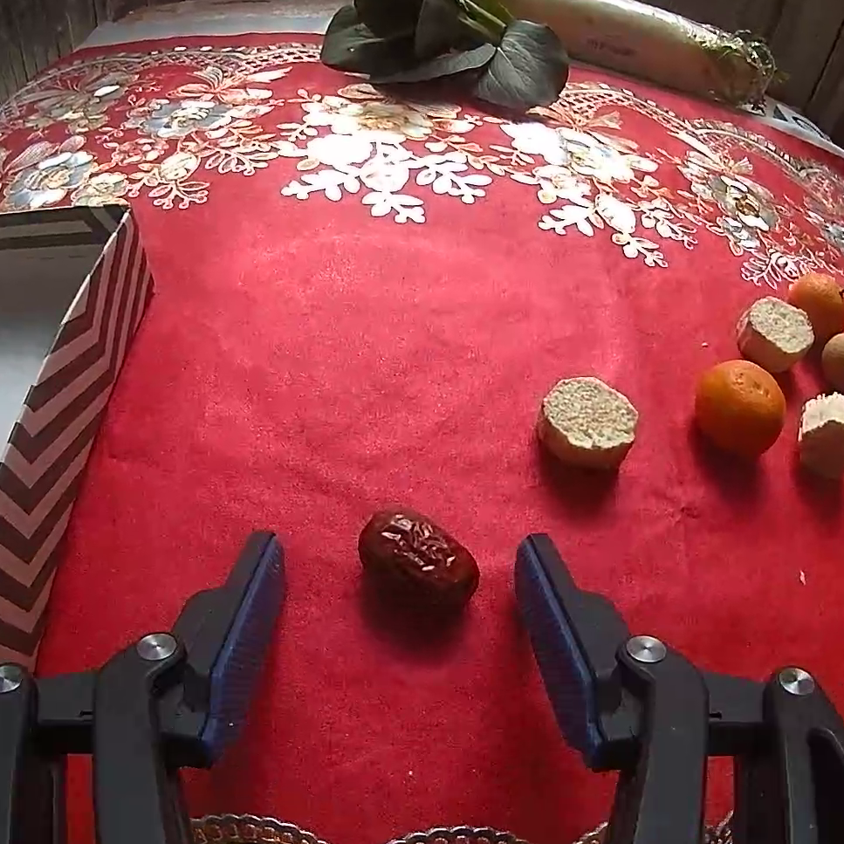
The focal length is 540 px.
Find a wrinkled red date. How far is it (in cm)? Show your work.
Pixel: (407, 551)
Opposite edges: (362, 530), (475, 590)
Span in the image = √((475 - 362)² + (590 - 530)²) = 128 px
Actual span ≈ 2.8 cm
Depth = focal length · actual span / span in the image = 540 · 2.8 / 128 = 11.8 cm
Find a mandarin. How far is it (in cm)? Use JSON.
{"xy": [742, 405], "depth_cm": 14.0}
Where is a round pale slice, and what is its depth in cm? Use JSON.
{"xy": [586, 425], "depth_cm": 13.8}
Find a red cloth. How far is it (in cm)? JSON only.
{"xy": [329, 358], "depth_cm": 16.1}
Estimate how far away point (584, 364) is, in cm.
17.0
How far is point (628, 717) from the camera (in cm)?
6.6
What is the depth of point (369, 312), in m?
0.173
